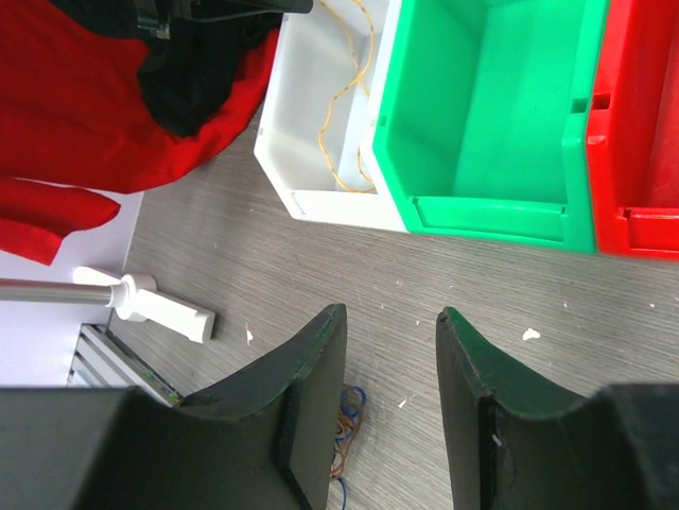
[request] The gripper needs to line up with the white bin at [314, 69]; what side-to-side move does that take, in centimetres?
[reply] 6.2 centimetres left
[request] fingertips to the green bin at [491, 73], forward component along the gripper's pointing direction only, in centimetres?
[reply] 21.9 centimetres
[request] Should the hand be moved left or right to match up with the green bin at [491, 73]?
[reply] Right
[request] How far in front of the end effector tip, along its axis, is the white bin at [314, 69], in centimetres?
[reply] 26.9 centimetres
